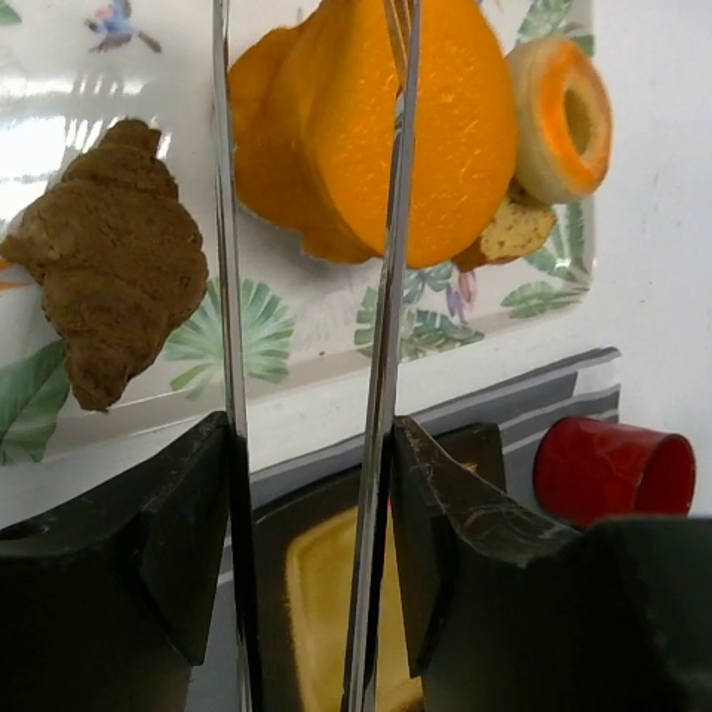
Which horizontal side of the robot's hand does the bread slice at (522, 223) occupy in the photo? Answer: Right
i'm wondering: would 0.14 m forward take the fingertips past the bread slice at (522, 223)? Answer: No
